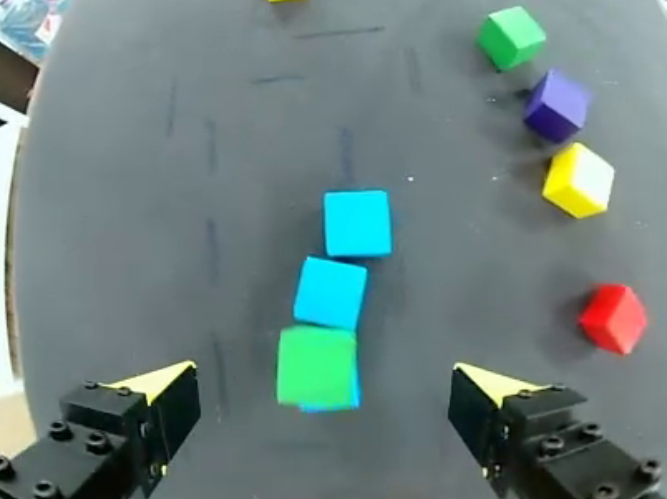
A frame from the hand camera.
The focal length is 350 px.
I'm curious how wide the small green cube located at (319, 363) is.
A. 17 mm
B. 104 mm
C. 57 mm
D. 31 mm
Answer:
D. 31 mm
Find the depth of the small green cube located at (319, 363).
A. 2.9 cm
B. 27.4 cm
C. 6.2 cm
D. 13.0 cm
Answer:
D. 13.0 cm
